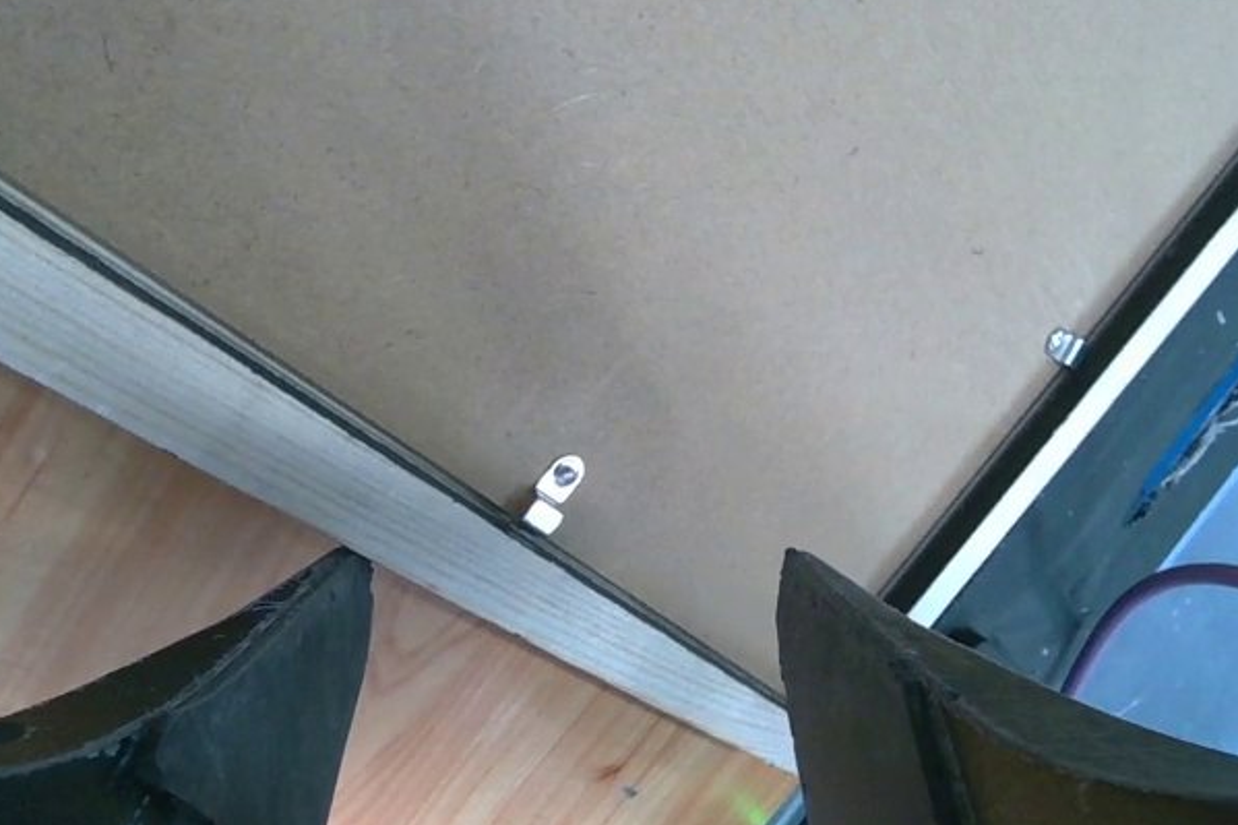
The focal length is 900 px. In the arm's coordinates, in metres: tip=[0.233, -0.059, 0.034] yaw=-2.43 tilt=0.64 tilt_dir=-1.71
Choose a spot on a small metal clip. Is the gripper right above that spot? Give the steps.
Small metal clip: at (554, 484)
Where the gripper would land: (508, 500)
Offset right in the image ≈ 0.009 m
Offset up in the image ≈ 0.001 m
Image right, in the arm's axes = (cos(yaw), sin(yaw)) = (cos(-2.43), sin(-2.43)) = (-0.757, -0.653)
Image up, in the arm's axes = (-sin(yaw), cos(yaw)) = (0.653, -0.757)
Move = offset right × image right + offset up × image up = 0.009 × (-0.757, -0.653) + 0.001 × (0.653, -0.757) = (-0.006, -0.007) m
Target = tip + move = (0.233, -0.059) + (-0.006, -0.007) = (0.227, -0.066) m
Distance to move = √((-0.006)² + (-0.007)²) = 0.009 m
Lined up (within 0.02 m)? 0.009 < 0.02, so yes
